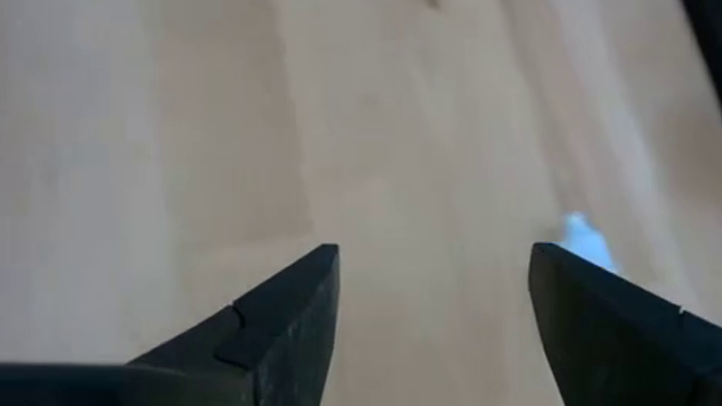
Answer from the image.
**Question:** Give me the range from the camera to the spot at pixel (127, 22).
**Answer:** 0.181 meters

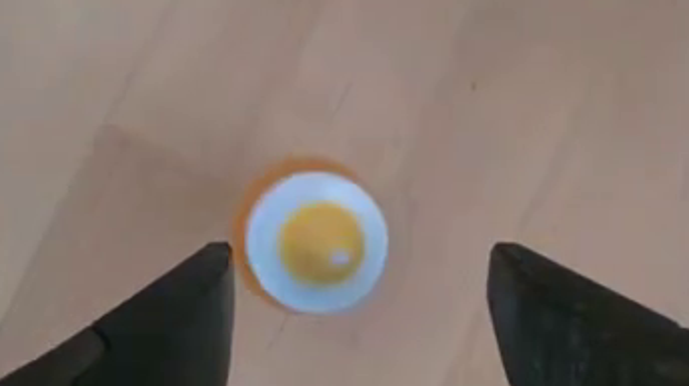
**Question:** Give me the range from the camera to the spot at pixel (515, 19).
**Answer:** 0.229 meters

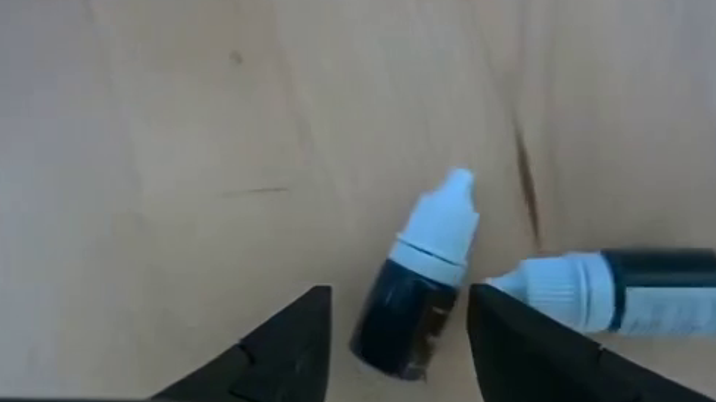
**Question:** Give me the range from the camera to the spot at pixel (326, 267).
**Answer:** 0.118 meters

